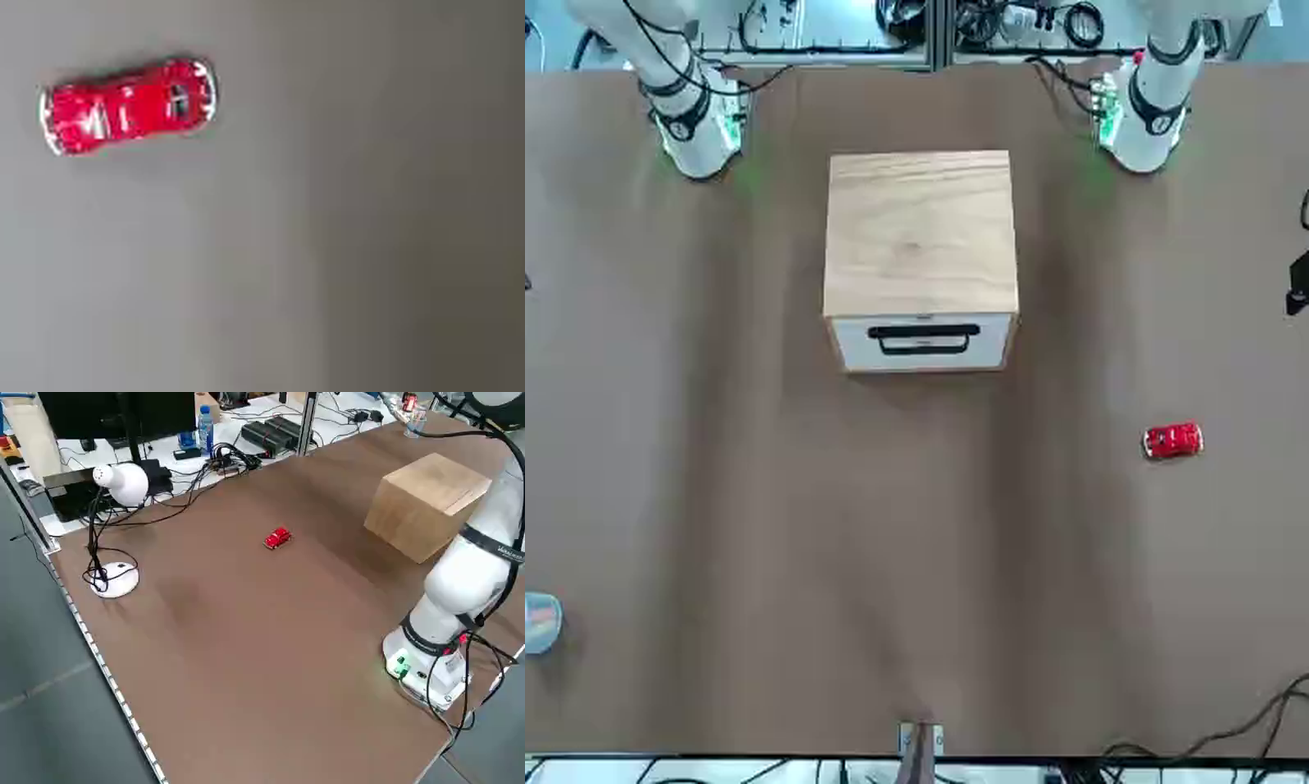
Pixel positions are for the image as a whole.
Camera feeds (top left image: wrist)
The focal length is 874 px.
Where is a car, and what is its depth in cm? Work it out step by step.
Pixel: (126, 104)
Edge pixels: (41, 123), (216, 86)
Apparent span = sqrt((216 - 41)^2 + (123 - 86)^2) = 179 px
True span ≈ 12.1 cm
Depth = focal length * true span / apparent span = 874 * 12.1 / 179 = 59.1 cm
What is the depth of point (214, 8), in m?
0.589
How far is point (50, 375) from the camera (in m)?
0.640
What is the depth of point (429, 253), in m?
0.621
